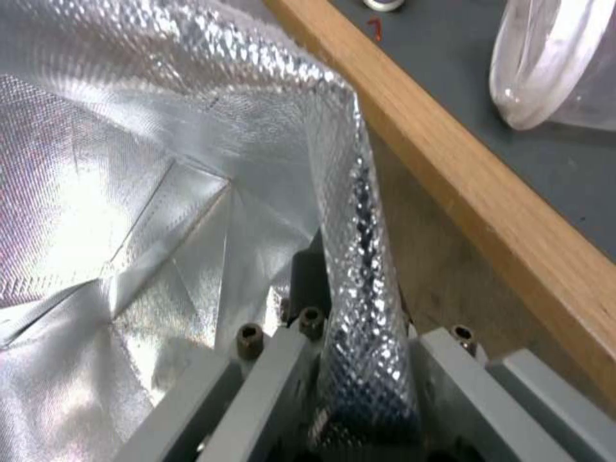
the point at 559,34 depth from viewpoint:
155 mm
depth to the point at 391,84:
240 mm
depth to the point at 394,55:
256 mm
